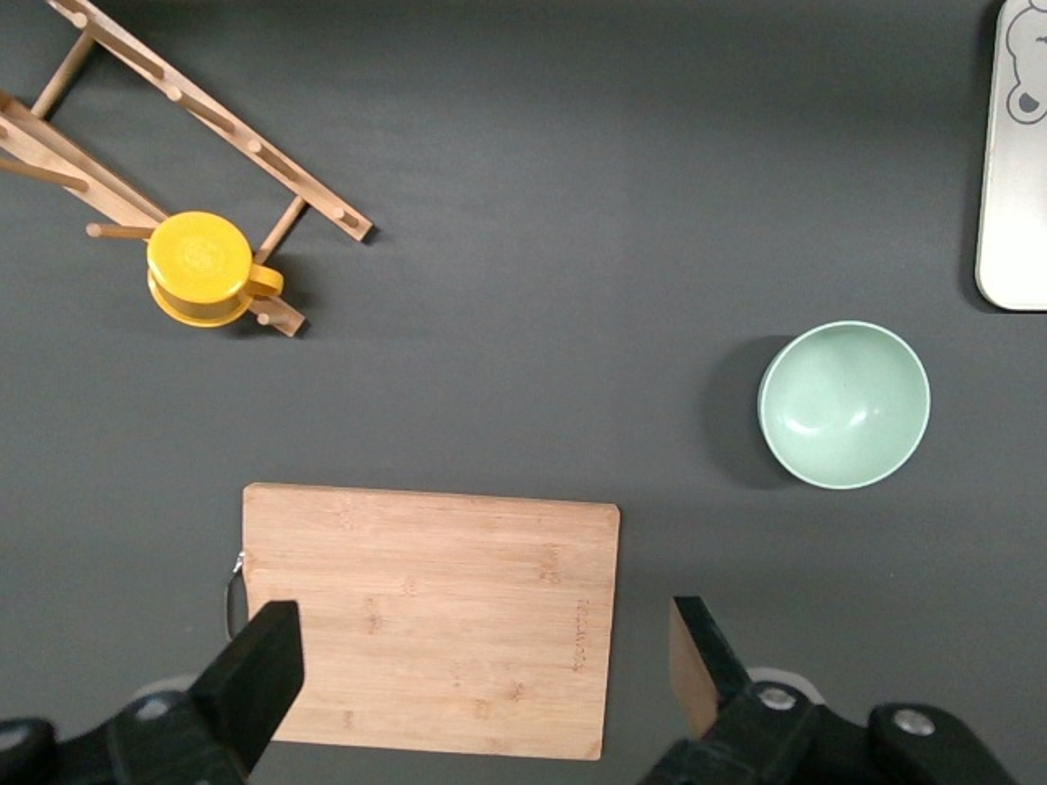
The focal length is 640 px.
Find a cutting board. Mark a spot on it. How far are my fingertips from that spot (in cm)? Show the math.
Where the fingertips would meet: pixel (488, 638), depth ≈ 16.4 cm
Cutting board: pixel (455, 612), depth ≈ 56.6 cm
Forward = object depth − fingertip depth = 56.6 − 16.4 = 40.2 cm
Right of the fingertips ≈ -5.5 cm
Down from the fingertips ≈ 12.8 cm
Total distance = √(forward² + right² + down²) = √(40.2² + (-5.5)² + 12.8²) = 42.5 cm
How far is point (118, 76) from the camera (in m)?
0.53
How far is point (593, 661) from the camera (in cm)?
56.9
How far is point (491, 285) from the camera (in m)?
0.55
